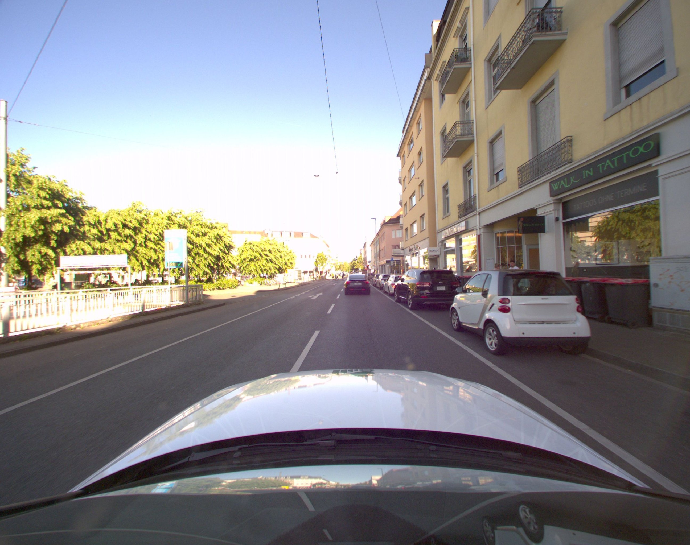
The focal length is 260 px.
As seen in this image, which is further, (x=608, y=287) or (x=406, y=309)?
(x=406, y=309)

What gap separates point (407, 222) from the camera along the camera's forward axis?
31.5 meters

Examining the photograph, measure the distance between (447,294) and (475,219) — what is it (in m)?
6.70

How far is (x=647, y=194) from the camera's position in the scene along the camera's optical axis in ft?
20.1

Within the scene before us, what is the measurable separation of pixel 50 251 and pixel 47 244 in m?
0.56

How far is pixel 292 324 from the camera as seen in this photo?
25.6 ft

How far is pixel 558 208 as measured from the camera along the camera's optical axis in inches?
341

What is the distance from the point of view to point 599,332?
18.0 ft

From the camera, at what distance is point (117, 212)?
18.8m

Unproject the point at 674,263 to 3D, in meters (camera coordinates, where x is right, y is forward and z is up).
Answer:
(6.49, 5.15, 0.14)

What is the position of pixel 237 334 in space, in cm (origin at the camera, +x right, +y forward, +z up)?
(-294, 675, -163)

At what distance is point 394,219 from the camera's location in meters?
53.5

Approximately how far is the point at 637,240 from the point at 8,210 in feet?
87.5

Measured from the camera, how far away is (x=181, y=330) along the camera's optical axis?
298 inches

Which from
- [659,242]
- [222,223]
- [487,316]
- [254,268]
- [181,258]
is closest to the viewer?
[487,316]

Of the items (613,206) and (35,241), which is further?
(35,241)

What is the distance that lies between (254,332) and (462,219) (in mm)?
13659

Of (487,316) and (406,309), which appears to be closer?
(487,316)

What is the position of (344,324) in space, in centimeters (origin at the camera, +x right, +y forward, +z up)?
(-17, 765, -157)

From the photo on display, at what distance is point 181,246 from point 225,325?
7.97 m

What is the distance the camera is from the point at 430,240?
22895 mm

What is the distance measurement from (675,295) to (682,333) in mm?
739

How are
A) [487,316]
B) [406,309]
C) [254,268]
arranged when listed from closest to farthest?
[487,316] → [406,309] → [254,268]
